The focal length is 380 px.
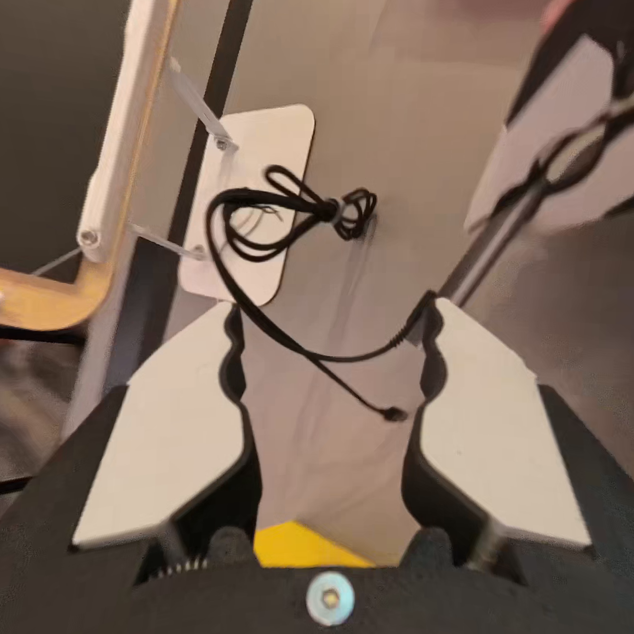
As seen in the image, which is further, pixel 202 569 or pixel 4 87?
pixel 4 87

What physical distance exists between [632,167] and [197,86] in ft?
1.80

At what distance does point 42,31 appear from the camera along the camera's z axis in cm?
29.0

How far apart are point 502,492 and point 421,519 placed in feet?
0.06

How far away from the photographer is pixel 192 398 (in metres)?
0.09

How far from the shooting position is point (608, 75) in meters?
0.15

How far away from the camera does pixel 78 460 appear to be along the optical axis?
72mm

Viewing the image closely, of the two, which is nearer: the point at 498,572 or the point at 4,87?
the point at 498,572

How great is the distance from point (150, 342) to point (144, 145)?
0.948 feet

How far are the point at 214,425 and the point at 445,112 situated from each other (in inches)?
14.06

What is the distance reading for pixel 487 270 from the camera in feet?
0.64

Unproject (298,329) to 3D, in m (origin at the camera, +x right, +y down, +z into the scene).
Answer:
(-0.019, 0.015, 0.395)

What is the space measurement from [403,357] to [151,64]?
0.990 ft

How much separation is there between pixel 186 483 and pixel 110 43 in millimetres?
348

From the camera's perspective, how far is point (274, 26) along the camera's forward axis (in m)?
0.48

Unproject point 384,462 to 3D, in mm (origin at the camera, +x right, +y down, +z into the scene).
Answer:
(59, 127, 323)

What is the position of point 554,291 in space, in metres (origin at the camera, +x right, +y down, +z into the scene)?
(0.173, -0.017, 0.271)

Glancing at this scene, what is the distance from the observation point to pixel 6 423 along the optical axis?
2346 millimetres

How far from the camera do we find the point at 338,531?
0.34 m

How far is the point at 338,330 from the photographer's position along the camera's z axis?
0.37 metres
